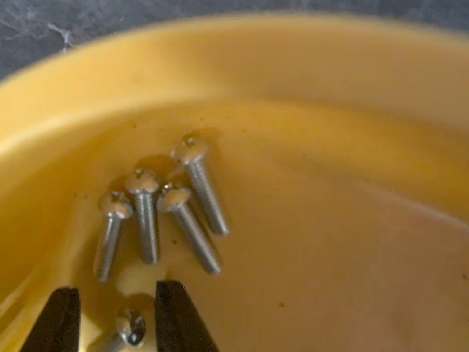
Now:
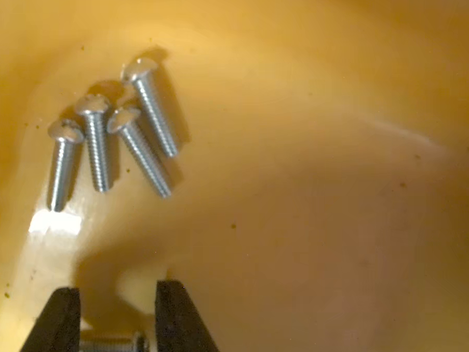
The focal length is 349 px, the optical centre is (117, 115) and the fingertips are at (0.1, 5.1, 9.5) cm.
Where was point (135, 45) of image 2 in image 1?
[187, 124]
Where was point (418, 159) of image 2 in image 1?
out of view
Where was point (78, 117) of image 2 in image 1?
[128, 193]
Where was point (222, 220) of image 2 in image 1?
[272, 299]
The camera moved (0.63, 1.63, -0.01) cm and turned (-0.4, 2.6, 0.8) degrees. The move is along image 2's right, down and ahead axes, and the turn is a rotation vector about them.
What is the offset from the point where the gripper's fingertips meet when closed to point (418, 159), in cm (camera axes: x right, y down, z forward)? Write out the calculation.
In image 1: out of view, so can't triangulate
Depth by eye: about 8.4 cm
Right of the camera = (x - centre x) * depth / focal length = (418 - 117) * 8.4 / 349 = 7.2 cm
Down from the camera = (y - centre y) * depth / focal length = (159 - 115) * 8.4 / 349 = 1.1 cm
From the fingertips = (right, down, depth) - fingertips = (7.2, 1.1, 8.4) - (0.1, 5.1, 9.5) = (7.1, -4.0, -1.1) cm
Between the fingers? no
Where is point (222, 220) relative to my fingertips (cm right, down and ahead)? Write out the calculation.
In image 1: (272, 299)
Lens distortion: small
Corrected for the turn = (272, 299) rotated by (0.4, -2.6, -0.8) degrees = (255, 290)
Parallax in y = 290 - 220 = 70 px
Pixels from centre = 290 - 115 = 175 px
Depth = (focal length * move down - pixels from centre * move ahead) / parallax = (349 * 1.63 - 175 * (-0.01)) / 70 = (568.87 - (-1.75)) / 70 = 570.62 / 70 = 8.2 cm
Right of the camera: about 2.4 cm
Down from the camera: about 2.3 cm
From the fingertips = (right, down, depth) - fingertips = (2.4, 2.3, 8.2) - (0.1, 5.1, 9.5) = (2.3, -2.8, -1.3) cm
Between the fingers? no
